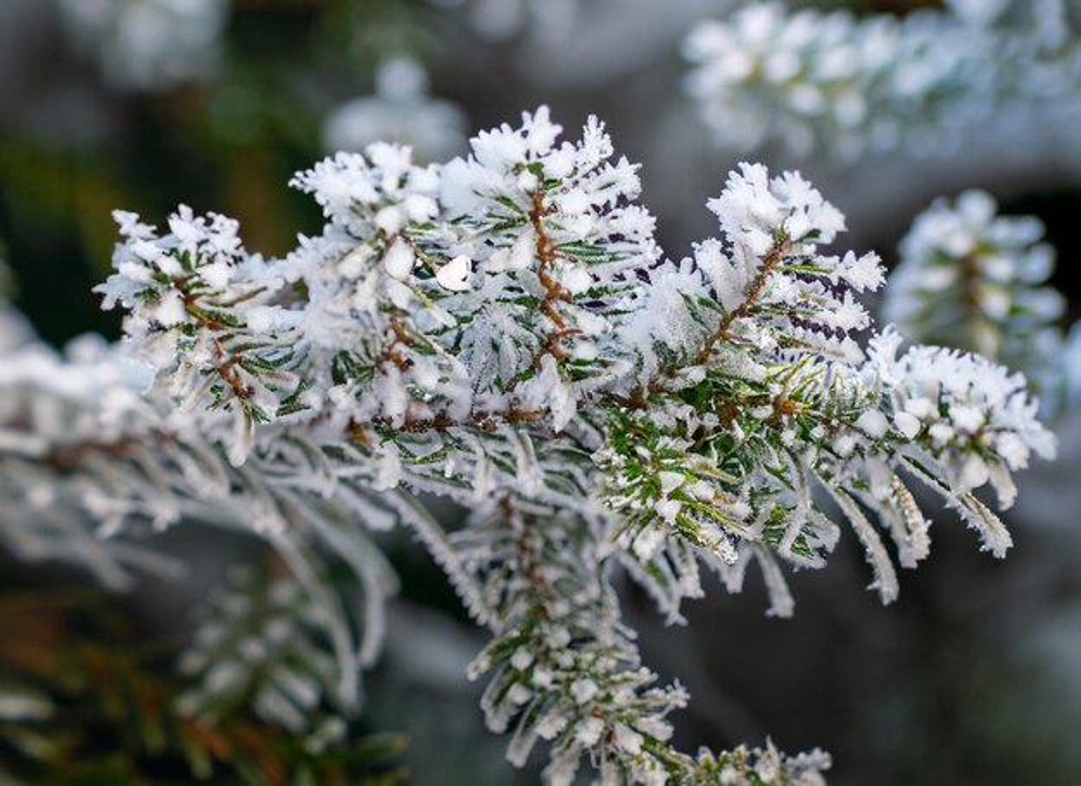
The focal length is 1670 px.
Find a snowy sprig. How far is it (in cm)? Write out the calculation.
Position in the image: (208, 320)
Edges: (128, 213), (273, 417)
Size in pixels = sqrt((273 - 128)^2 + (417 - 213)^2) = 250 px
Actual size ≈ 4.5 cm
Distance = focal length * actual size / size in pixels = 1670 * 4.5 / 250 = 30.1 cm
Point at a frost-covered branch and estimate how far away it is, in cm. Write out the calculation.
Position in the image: (981, 287)
Edges: (914, 223), (1068, 372)
Size in pixels = sqrt((1068 - 914)^2 + (372 - 223)^2) = 214 px
Actual size ≈ 6.1 cm
Distance = focal length * actual size / size in pixels = 1670 * 6.1 / 214 = 47.6 cm
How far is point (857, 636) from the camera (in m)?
0.498
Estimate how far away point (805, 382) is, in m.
0.309
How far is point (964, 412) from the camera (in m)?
0.297
